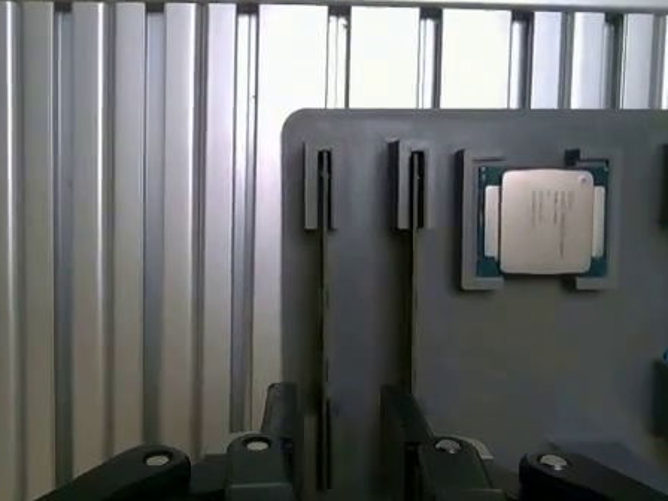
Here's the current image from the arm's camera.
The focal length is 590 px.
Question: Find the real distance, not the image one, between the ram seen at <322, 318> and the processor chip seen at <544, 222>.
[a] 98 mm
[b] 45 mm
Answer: a

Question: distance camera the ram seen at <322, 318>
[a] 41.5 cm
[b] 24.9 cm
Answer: b

